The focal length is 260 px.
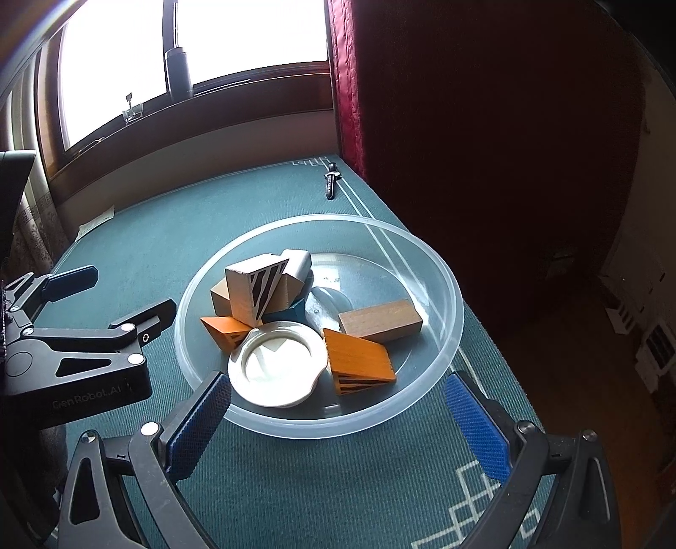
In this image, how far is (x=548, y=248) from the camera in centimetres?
64.8

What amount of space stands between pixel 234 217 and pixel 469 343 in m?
0.356

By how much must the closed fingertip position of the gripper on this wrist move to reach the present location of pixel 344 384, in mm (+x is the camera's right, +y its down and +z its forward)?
(2, 16, 22)

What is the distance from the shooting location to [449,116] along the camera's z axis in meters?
0.383

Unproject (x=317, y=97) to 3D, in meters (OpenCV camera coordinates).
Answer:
(-0.057, -0.528, 0.545)

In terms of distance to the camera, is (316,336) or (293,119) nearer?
(316,336)

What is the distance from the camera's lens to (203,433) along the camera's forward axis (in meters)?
0.077

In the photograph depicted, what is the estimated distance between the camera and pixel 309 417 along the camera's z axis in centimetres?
15.4

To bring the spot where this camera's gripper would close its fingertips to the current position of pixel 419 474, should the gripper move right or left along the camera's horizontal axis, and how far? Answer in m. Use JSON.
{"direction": "right", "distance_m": 0.046}

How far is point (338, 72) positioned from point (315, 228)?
42.3 cm

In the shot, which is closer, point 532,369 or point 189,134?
point 189,134

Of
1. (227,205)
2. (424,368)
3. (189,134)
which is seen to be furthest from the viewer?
(189,134)

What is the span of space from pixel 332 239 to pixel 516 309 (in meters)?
0.838

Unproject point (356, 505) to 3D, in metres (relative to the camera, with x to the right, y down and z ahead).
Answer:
(0.010, 0.119, 0.113)

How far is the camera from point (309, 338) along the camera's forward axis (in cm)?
17.4

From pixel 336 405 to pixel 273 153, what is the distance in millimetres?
669

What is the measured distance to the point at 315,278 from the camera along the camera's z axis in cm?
25.0

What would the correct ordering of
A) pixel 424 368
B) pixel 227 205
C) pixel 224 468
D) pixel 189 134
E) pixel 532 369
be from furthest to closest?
pixel 532 369 → pixel 189 134 → pixel 227 205 → pixel 424 368 → pixel 224 468

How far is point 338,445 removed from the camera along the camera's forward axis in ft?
0.467

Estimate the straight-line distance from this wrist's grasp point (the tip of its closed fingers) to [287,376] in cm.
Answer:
4.5

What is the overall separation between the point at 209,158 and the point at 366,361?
2.286 ft

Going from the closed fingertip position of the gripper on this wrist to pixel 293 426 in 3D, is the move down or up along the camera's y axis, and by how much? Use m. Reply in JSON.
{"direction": "down", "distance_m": 0.029}

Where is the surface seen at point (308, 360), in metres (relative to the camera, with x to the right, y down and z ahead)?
(-0.020, 0.041, 0.164)

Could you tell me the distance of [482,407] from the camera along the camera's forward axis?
77 millimetres

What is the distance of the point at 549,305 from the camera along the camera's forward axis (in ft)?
2.788

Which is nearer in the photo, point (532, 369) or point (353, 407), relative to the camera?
point (353, 407)

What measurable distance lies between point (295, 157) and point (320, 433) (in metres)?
0.696
